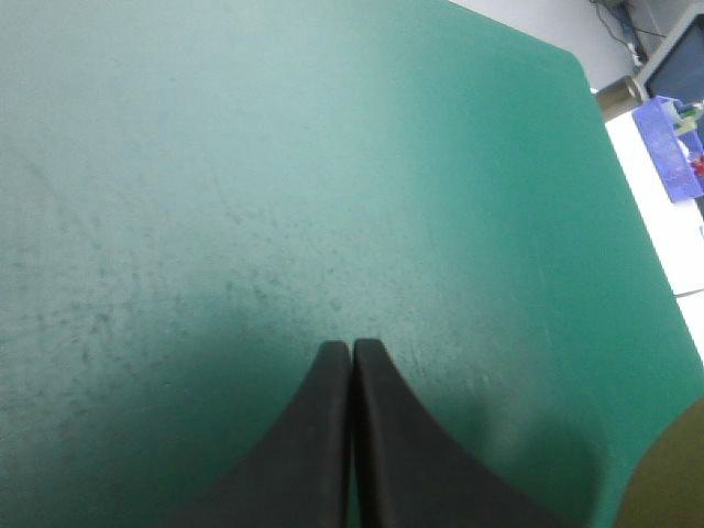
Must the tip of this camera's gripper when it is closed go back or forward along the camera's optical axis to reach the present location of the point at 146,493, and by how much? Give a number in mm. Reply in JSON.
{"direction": "forward", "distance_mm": 142}

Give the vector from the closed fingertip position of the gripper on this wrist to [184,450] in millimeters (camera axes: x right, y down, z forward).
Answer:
(-85, 78, 160)

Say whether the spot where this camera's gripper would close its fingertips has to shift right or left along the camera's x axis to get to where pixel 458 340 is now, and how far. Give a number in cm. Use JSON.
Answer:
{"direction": "right", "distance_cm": 8.8}

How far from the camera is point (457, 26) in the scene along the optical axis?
63.3cm

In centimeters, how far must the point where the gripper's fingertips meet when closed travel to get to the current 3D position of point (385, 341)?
27.7

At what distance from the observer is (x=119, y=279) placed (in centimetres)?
29.1

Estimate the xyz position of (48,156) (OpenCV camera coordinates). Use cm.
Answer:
(-15.8, -4.3, 29.1)

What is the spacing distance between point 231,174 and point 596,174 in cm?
55.5

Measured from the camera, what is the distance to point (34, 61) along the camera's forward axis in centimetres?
30.5

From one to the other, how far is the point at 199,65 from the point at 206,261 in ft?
0.468

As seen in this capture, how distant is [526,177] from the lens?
60.8 centimetres

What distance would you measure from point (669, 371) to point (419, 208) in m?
0.410

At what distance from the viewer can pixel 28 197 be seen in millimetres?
278

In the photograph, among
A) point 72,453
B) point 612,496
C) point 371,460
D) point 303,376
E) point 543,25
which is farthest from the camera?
point 543,25

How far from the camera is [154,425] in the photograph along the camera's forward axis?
0.903ft

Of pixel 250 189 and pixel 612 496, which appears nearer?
pixel 250 189

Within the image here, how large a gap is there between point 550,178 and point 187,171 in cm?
45.6

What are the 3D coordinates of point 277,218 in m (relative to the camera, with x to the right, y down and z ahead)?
(-0.048, -0.013, 0.371)

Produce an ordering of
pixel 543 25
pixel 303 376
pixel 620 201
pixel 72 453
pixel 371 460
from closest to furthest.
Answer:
pixel 371 460, pixel 72 453, pixel 303 376, pixel 620 201, pixel 543 25

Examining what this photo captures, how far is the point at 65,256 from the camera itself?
278 mm

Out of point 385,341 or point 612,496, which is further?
point 612,496

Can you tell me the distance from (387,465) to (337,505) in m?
0.012

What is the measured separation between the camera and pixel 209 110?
0.368m

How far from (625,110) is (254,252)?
135.8 centimetres

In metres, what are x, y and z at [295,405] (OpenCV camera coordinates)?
(-0.008, 0.027, 0.087)

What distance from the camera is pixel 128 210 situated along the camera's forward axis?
30.7 cm

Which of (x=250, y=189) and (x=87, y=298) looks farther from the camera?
(x=250, y=189)
